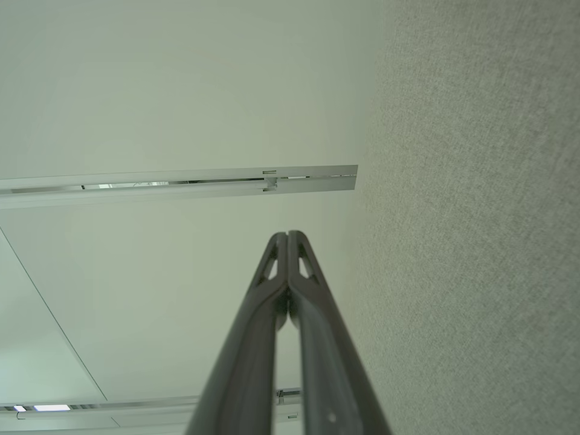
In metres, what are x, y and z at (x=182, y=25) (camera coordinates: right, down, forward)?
(-0.220, -0.393, 0.590)

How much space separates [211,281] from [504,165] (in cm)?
86.1

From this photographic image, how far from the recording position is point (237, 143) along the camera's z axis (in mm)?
729

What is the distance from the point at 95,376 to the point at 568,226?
141.3 cm

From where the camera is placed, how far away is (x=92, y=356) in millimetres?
1019

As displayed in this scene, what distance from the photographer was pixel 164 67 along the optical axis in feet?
2.05

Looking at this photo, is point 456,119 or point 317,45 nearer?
point 456,119

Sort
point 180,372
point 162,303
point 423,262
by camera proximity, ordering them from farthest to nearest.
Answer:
point 180,372 > point 162,303 > point 423,262

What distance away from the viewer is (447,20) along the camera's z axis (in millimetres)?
198

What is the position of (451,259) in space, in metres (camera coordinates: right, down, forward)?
(0.107, 0.028, 0.202)

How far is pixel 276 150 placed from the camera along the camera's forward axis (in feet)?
2.46

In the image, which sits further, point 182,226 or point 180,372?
point 180,372

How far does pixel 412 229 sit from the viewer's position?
0.25 m

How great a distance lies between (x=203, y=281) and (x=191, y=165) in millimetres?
367

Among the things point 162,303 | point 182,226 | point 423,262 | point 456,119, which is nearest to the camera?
point 456,119

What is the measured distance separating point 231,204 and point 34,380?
1.08m

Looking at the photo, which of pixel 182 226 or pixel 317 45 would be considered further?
pixel 182 226

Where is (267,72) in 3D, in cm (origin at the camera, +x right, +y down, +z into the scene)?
(-4.9, -32.1, 65.4)

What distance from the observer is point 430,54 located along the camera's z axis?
21.9cm

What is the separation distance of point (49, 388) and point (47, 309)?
46.3 centimetres

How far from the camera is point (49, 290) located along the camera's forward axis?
2.808 ft

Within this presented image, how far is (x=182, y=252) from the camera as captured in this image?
845mm

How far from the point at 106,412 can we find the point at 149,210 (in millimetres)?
990
